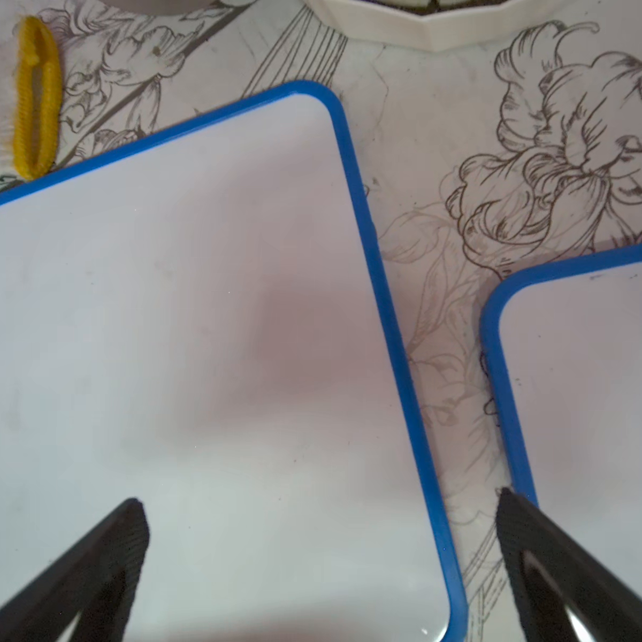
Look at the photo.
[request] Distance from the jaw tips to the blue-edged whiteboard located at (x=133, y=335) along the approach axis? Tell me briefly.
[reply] Looks like 3.0 in.
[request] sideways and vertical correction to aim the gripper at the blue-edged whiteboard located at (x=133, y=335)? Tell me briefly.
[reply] 3.3 in to the left and 0.4 in up.
